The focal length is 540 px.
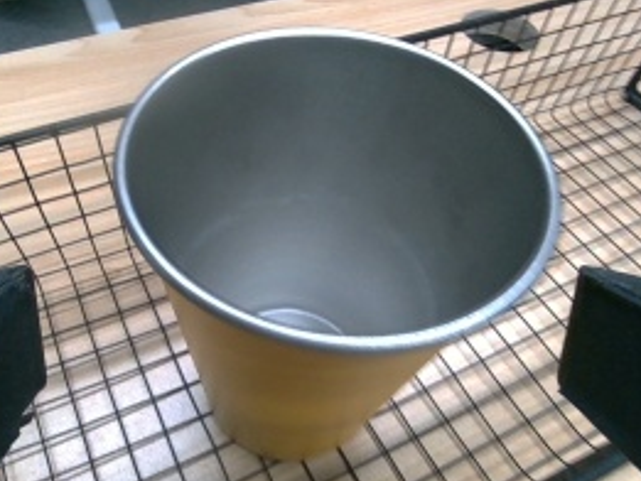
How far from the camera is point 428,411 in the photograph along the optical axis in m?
0.196

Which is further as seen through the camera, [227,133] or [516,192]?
[227,133]

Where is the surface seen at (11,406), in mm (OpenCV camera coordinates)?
(-44, 24, 70)

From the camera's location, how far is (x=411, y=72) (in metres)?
0.133

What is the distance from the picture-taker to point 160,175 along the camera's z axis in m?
0.120

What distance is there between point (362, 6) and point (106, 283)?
0.257 meters

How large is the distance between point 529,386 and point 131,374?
0.147 m

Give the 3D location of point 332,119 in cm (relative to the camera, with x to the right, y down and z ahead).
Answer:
(0.3, -3.3, 14.7)

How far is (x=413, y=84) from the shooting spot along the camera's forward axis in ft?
0.443

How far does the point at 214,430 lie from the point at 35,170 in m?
0.156

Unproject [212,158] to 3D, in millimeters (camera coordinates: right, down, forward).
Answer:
(-29, -22, 141)

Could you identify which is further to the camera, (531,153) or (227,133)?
(227,133)

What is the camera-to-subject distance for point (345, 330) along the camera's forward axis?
201mm

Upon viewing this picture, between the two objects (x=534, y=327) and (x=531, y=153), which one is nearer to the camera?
(x=531, y=153)

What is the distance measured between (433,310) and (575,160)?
18.5cm

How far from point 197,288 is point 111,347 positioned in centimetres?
12.8

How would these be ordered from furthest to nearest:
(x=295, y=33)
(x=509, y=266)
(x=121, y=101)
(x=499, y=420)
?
(x=121, y=101) > (x=499, y=420) > (x=295, y=33) > (x=509, y=266)

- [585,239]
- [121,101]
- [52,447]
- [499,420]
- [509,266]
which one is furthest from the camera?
[121,101]

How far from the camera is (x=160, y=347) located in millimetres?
194

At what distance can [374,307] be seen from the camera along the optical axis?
0.179 metres

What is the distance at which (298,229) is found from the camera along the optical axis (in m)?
0.177

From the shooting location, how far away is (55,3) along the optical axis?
141.7cm

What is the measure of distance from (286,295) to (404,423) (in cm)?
6.2
